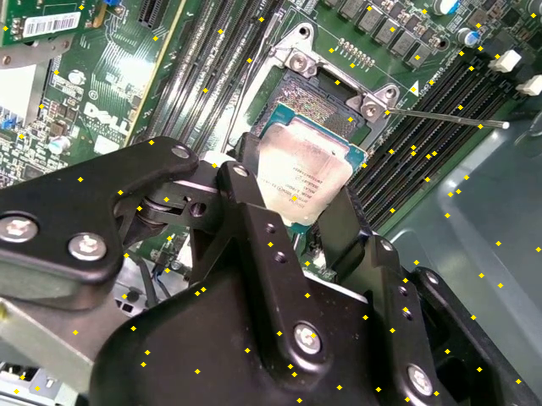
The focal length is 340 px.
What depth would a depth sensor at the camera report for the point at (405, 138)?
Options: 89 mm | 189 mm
189 mm
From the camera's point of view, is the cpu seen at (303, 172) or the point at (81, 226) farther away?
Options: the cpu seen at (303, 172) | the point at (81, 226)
the cpu seen at (303, 172)
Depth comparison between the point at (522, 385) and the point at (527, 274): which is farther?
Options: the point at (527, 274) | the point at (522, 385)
the point at (527, 274)
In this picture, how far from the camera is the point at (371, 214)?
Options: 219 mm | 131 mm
219 mm
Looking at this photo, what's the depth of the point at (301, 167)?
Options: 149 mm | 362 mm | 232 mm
149 mm
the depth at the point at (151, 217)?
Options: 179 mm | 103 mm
103 mm
